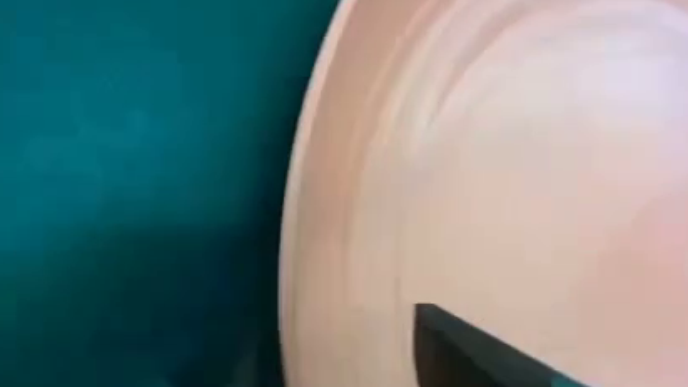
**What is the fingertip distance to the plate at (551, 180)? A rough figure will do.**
7 cm.

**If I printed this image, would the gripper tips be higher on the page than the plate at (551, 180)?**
No.

